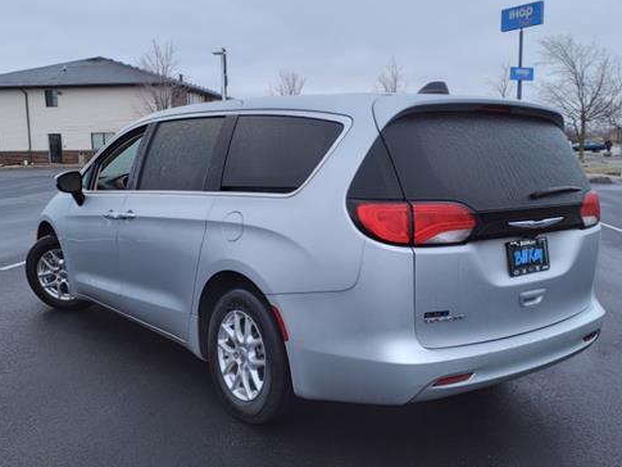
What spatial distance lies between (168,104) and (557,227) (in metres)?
42.9

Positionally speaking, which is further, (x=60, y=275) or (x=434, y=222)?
(x=60, y=275)

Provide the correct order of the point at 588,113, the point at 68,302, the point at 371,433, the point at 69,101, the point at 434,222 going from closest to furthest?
1. the point at 434,222
2. the point at 371,433
3. the point at 68,302
4. the point at 588,113
5. the point at 69,101

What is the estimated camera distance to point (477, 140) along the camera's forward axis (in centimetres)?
335

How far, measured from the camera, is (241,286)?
12.1ft

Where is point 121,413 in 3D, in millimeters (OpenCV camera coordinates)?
(-1156, 1097, 3932)

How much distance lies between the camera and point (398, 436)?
3.64 metres

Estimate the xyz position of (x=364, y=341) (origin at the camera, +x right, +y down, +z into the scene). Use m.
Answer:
(0.25, 0.51, 3.06)

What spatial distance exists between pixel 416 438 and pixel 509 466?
0.53 m

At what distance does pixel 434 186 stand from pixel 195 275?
1.63 m

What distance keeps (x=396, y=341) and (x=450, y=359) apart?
0.88ft

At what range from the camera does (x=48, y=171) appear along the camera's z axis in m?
38.7

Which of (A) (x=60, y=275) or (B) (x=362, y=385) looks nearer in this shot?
(B) (x=362, y=385)

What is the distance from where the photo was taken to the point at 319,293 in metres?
3.16

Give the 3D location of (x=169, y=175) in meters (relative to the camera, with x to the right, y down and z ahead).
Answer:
(-0.98, -0.40, 4.46)

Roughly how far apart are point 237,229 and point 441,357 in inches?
52.5

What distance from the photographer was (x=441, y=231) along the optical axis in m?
3.03

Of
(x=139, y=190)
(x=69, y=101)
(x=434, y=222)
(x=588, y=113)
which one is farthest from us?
(x=69, y=101)

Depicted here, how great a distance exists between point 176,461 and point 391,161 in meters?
1.89

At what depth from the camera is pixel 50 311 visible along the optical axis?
6274 mm

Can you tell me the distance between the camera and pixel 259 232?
3476 mm

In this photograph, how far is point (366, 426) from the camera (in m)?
3.77

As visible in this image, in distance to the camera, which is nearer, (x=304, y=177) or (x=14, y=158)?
(x=304, y=177)
